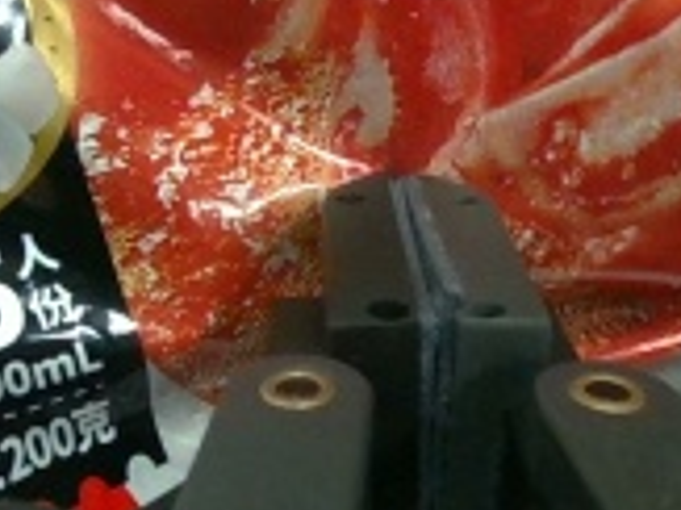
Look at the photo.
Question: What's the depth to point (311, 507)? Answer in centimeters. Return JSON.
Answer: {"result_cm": 6}

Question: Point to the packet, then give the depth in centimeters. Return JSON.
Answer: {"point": [290, 89], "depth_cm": 11}

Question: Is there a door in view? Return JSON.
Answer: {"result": false}

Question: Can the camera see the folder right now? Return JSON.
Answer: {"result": false}

